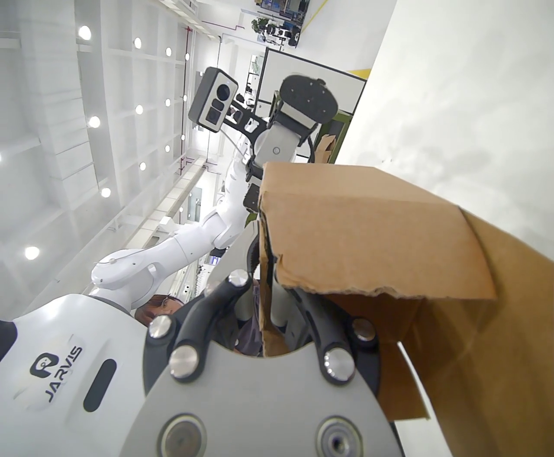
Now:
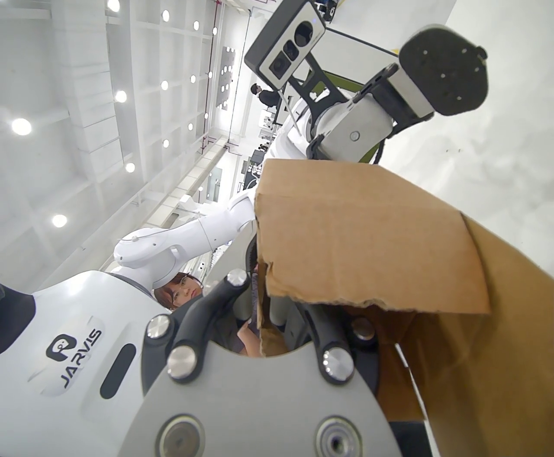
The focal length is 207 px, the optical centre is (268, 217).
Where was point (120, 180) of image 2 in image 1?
[95, 206]
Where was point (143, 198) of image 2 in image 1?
[121, 223]
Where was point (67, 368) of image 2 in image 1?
[51, 384]
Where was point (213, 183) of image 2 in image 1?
[193, 203]
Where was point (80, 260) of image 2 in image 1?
[55, 293]
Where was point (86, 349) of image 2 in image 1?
[68, 365]
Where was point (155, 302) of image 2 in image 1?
[136, 321]
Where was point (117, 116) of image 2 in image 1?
[91, 141]
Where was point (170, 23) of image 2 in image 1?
[142, 49]
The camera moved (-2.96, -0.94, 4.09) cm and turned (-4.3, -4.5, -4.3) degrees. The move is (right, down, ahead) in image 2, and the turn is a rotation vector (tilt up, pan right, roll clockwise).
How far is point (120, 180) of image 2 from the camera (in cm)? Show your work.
In image 1: (95, 206)
Lens distortion: too large to triangulate
Depth ~ 463.0 cm
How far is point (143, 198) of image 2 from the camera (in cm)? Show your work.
In image 1: (121, 223)
Lens distortion: small
Corrected for the turn = (121, 223) rotated by (4.3, 4.5, 4.3) degrees = (144, 198)
Shift in x = 144 - 143 = 1 px, too small to triangulate
Depth ~ 529.9 cm
